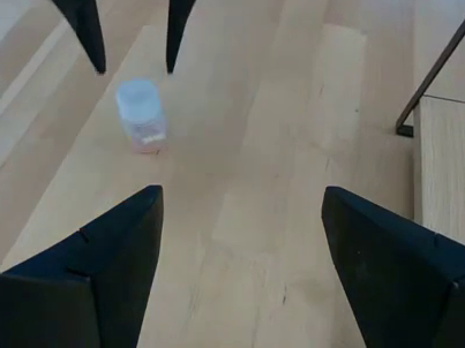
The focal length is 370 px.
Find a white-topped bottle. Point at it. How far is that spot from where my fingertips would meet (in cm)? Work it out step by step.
Where the fingertips would meet: pixel (243, 209), depth ≈ 11.0 cm
White-topped bottle: pixel (137, 95), depth ≈ 28.5 cm
Forward = object depth − fingertip depth = 28.5 − 11.0 = 17.5 cm
Right of the fingertips ≈ -6.4 cm
Down from the fingertips ≈ -5.7 cm
Total distance = √(forward² + right² + down²) = √(17.5² + (-6.4)² + (-5.7)²) = 19.5 cm
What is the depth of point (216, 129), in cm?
33.6
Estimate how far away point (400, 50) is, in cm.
38.5
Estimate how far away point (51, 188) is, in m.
0.31
